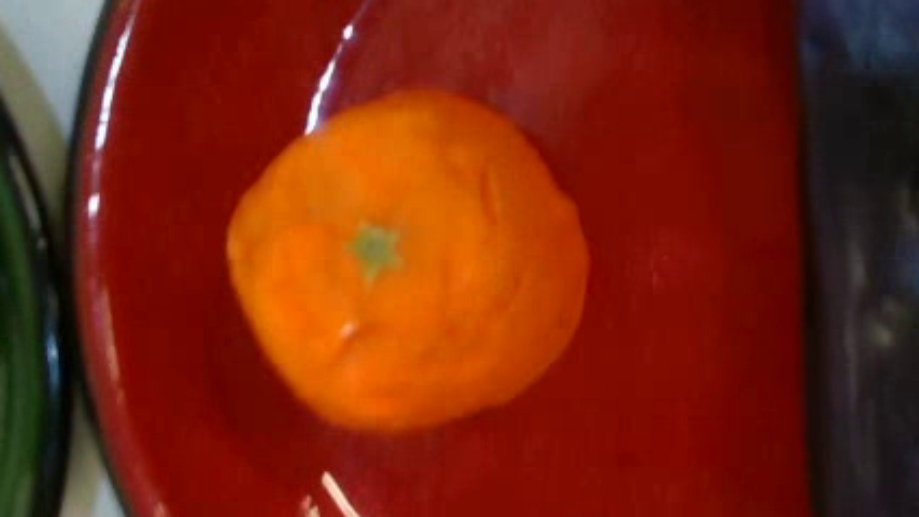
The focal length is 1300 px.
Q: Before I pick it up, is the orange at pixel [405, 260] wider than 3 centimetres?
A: Yep.
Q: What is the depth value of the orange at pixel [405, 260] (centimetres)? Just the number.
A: 22.3
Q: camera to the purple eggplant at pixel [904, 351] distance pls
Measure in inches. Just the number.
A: 9.2
